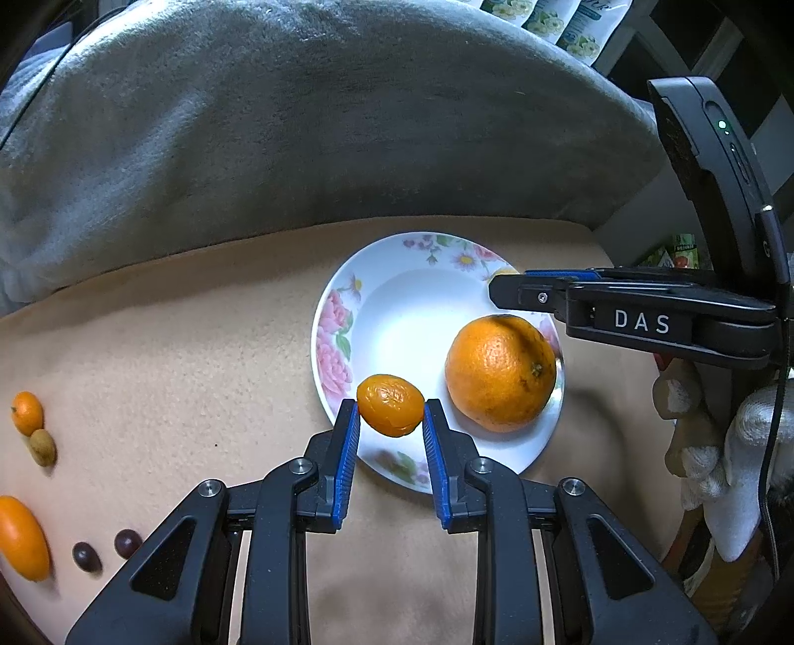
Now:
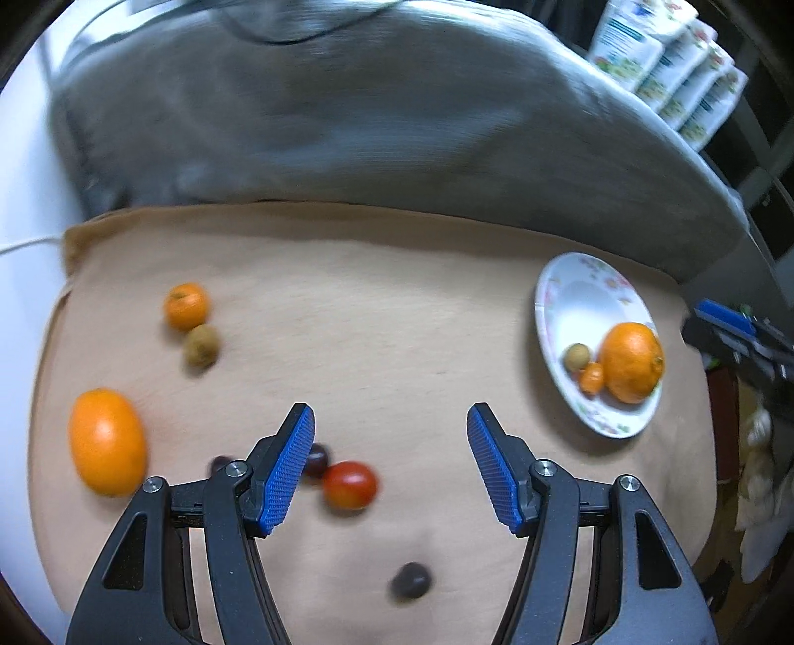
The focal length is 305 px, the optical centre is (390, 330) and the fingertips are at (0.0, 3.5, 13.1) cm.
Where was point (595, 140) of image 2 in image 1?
[346, 71]
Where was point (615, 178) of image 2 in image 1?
[419, 113]
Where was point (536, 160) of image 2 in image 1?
[263, 139]
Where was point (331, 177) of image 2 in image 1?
[72, 259]
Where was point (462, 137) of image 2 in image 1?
[150, 163]
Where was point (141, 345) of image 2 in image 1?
[9, 454]
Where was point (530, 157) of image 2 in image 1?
[251, 139]
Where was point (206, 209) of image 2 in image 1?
[28, 309]
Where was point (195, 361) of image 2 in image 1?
[41, 463]
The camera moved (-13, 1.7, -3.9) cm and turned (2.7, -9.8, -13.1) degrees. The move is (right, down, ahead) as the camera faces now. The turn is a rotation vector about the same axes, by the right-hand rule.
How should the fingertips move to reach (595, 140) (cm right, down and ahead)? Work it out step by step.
Same point in image 1: (346, 71)
Lens distortion: too large to triangulate
Depth by eye ~ 16.0 cm
Right of the camera ~ 15.7 cm
Down from the camera ~ -14.7 cm
From the fingertips = (right, down, depth) - fingertips = (15.7, -14.7, 16.0) - (0.0, 3.5, 13.1) = (15.7, -18.2, 2.9) cm
Between the fingers? no
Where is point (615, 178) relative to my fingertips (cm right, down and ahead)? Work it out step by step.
Same point in image 1: (419, 113)
Lens distortion: too large to triangulate
Depth by eye ~ 19.0 cm
Right of the camera ~ 19.9 cm
Down from the camera ~ -13.5 cm
From the fingertips = (right, down, depth) - fingertips = (19.9, -13.5, 19.0) - (0.0, 3.5, 13.1) = (19.9, -17.0, 5.9) cm
Between the fingers? no
